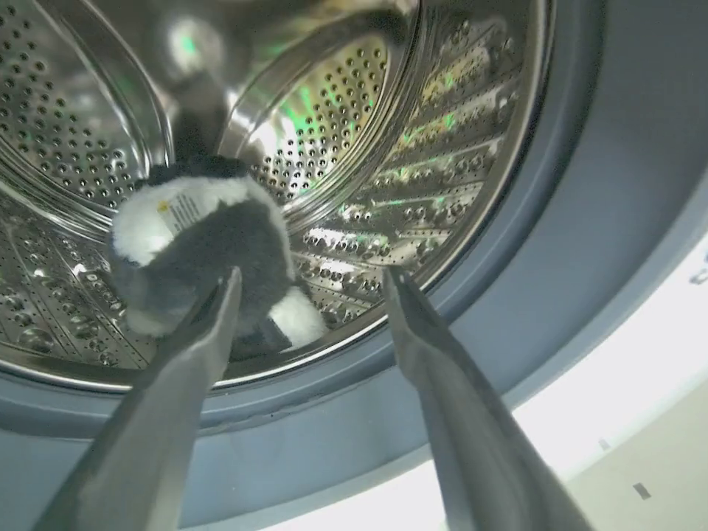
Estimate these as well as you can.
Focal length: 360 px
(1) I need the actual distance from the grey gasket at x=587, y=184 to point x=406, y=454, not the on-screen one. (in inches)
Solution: 6.7
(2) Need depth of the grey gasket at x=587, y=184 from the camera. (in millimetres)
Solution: 173
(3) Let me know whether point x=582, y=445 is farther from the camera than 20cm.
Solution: Yes
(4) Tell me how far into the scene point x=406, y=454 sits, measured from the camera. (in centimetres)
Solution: 21.2
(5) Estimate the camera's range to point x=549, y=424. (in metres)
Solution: 0.229
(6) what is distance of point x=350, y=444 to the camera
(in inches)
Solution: 8.9
